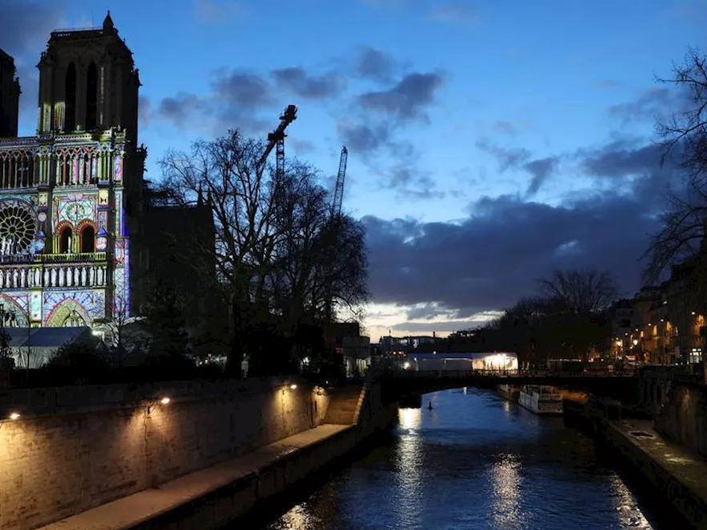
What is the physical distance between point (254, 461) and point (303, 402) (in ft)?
52.7

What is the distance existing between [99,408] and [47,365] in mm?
13602

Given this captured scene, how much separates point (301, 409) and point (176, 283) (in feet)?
53.7

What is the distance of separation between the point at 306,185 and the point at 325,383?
556 inches

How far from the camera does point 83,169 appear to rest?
78.1 m

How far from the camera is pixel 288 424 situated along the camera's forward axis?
47.3 m

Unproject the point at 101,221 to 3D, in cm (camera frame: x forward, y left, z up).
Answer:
(7652, 2198, 383)

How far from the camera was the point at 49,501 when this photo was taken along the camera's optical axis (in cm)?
2206

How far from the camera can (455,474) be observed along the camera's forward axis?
42.6 meters

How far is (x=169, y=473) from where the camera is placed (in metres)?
29.9

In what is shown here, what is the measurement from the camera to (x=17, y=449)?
20938mm

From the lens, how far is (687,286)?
84.3 ft

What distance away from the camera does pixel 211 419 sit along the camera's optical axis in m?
34.7

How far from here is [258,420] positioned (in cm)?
4149

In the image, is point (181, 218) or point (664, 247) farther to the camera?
point (181, 218)

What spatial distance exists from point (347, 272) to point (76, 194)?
34.7 m

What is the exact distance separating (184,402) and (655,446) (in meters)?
22.8

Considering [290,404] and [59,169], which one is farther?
[59,169]

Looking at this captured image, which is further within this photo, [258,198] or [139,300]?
[139,300]

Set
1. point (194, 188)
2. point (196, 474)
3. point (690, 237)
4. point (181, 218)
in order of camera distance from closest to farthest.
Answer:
point (690, 237)
point (196, 474)
point (194, 188)
point (181, 218)

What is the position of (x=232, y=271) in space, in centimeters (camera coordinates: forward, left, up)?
(4780, 654, -32)

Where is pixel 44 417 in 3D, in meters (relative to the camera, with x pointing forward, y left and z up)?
(22.22, 7.86, -3.90)

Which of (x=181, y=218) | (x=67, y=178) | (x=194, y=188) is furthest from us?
(x=67, y=178)
